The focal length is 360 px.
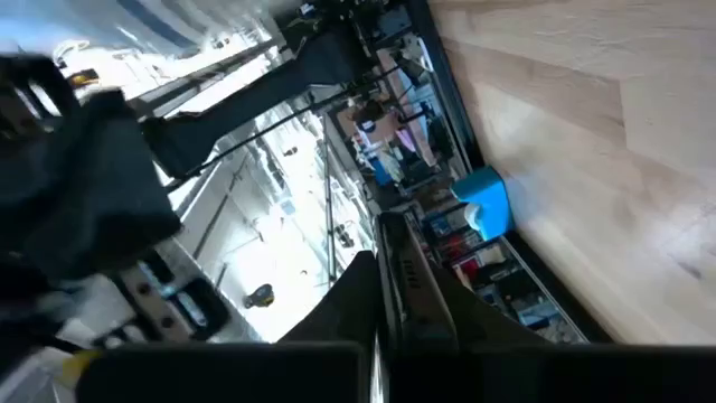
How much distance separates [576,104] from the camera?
248mm

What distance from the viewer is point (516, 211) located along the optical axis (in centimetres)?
53.1

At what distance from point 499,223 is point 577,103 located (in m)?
0.34

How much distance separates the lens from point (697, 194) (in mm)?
182

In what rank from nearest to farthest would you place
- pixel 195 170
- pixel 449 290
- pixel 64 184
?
pixel 449 290
pixel 64 184
pixel 195 170

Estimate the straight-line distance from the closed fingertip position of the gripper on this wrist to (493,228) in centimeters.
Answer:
49.9

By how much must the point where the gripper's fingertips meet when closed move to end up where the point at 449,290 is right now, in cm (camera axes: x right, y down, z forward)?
(0.9, -0.1, -3.2)

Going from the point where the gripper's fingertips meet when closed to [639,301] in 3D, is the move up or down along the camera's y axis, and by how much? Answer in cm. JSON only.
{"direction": "down", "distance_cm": 6.1}

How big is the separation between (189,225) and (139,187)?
3.46 meters

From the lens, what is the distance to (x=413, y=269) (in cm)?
7.9

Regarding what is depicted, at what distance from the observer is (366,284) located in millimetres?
80

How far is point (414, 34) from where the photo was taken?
0.48 metres

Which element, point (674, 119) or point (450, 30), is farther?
point (450, 30)

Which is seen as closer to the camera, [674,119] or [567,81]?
[674,119]

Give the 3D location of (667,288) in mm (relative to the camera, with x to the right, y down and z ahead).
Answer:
(211, 57, 246)

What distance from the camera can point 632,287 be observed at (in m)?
0.29

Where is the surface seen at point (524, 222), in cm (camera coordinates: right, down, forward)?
(23.5, 2.5, 52.0)

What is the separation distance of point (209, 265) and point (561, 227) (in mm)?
3329

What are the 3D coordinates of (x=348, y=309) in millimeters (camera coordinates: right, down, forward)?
(-2, 20, 69)

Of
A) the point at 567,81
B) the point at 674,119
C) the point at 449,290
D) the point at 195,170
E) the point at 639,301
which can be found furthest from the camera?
the point at 195,170

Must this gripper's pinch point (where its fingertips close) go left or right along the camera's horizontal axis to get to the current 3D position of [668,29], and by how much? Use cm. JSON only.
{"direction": "right", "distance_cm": 12.3}

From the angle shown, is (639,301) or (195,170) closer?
(639,301)

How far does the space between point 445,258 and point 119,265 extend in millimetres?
4247

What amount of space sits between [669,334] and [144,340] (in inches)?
14.05

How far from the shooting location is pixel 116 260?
6.33 inches

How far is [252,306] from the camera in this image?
3.44m

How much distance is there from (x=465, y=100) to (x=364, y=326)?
0.49 m
